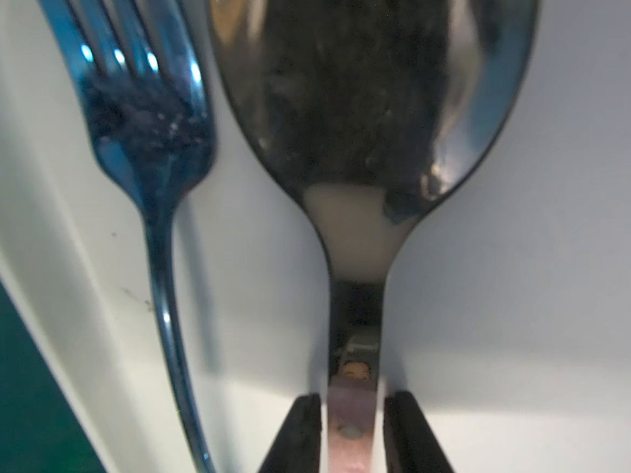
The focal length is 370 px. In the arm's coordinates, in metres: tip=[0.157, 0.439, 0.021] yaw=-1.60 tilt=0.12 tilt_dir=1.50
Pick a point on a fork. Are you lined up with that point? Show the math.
Fork: pixel (141, 87)
Where the gripper would land: (362, 434)
Gap right in the picture ~ -0.041 m
Gap up in the picture ~ 0.079 m
Picture right, in the arm's axes = (cos(yaw), sin(yaw)) = (cos(-1.60), sin(-1.60)) = (-0.029, -1.000)
Picture up, in the arm's axes = (-sin(yaw), cos(yaw)) = (1.000, -0.029)
Move = gap right * picture right + gap up * picture up = -0.041 * (-0.029, -1.000) + 0.079 * (1.000, -0.029) = (0.080, 0.039) m
New position = tip + move = (0.157, 0.439) + (0.080, 0.039) = (0.237, 0.478) m
Distance to move = sqrt(0.080**2 + 0.039**2) = 0.089 m
Lined up (within 0.02 m)? 0.089 >= 0.02, so no
